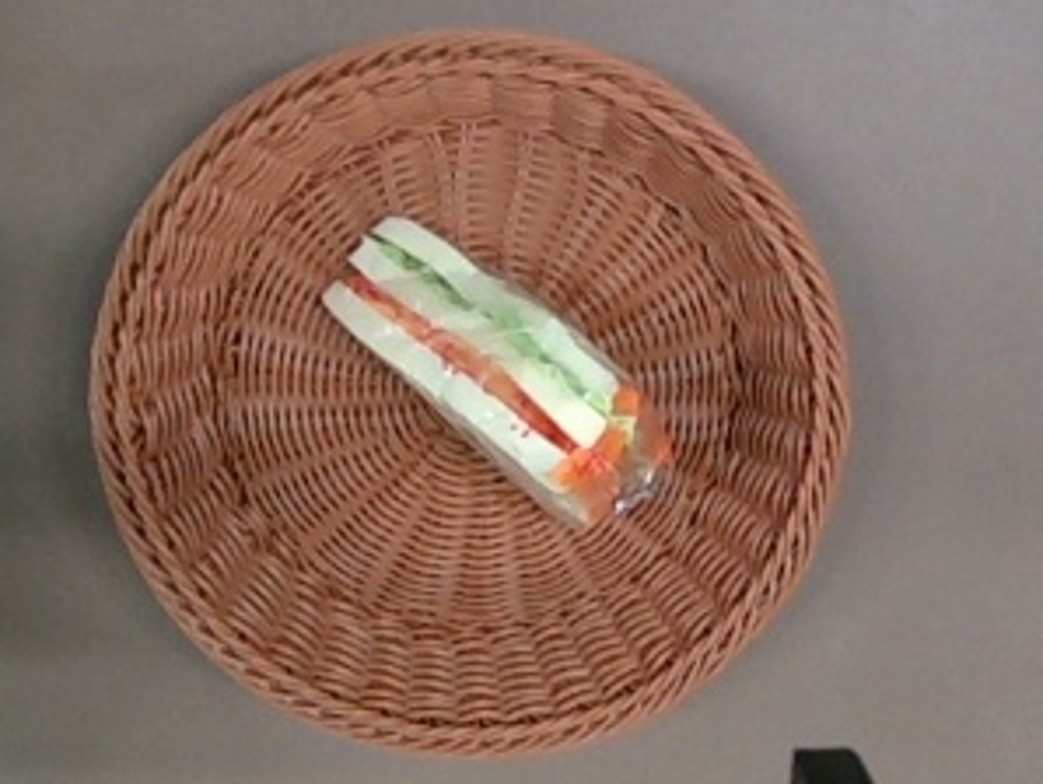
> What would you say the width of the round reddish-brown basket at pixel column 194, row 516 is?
29.3 cm
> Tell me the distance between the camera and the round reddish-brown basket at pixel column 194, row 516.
55.4 cm
